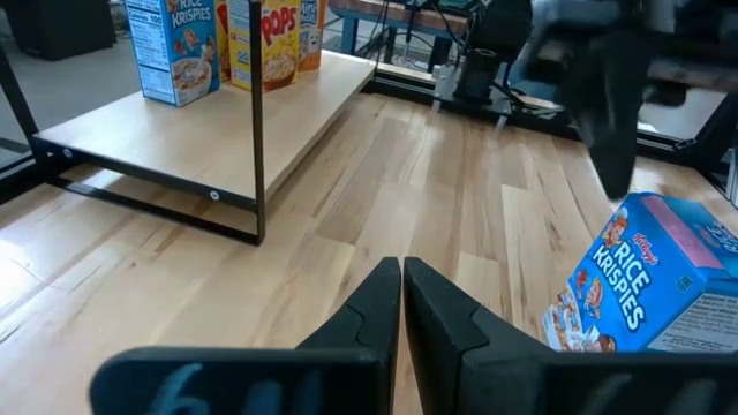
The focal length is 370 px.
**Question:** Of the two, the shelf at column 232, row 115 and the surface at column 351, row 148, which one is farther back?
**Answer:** The surface at column 351, row 148.

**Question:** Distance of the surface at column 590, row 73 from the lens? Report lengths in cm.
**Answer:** ~20.5 cm.

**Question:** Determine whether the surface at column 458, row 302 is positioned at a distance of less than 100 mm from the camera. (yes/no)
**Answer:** Yes.

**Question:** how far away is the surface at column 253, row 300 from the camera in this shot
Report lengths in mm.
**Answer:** ~255 mm.

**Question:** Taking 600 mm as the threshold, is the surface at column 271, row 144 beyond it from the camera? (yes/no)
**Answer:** No.

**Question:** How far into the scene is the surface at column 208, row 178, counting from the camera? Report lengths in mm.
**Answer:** ~285 mm.

